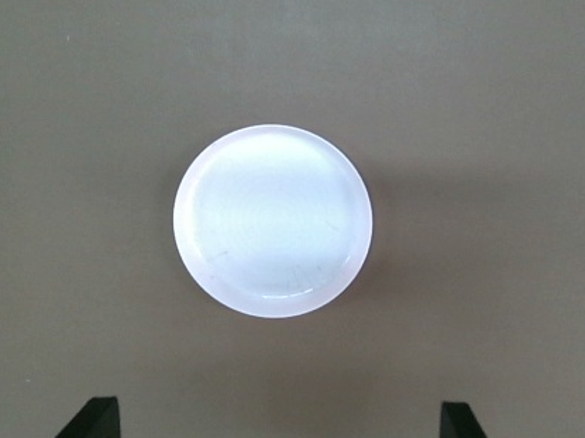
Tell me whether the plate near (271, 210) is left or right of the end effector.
Left
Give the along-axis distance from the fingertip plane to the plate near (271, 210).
About 359 millimeters
